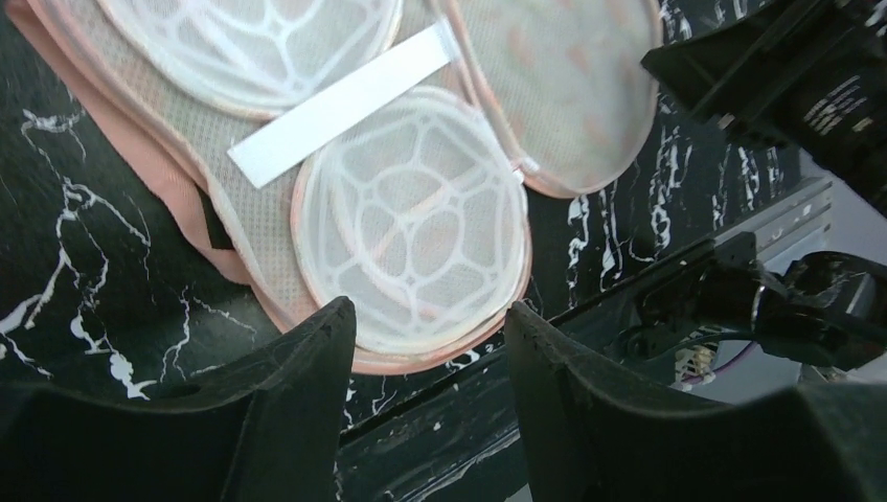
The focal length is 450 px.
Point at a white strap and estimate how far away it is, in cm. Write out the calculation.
Pixel: (340, 89)
Opposite edges: (334, 82), (359, 121)
Size in pixels = √((359 - 334)² + (121 - 82)²) = 46 px
Physical size ≈ 2.2 cm
Distance = focal length × physical size / size in pixels = 450 × 2.2 / 46 = 21.5 cm
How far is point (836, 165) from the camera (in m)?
0.260
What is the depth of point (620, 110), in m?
0.359
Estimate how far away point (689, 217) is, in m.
0.438
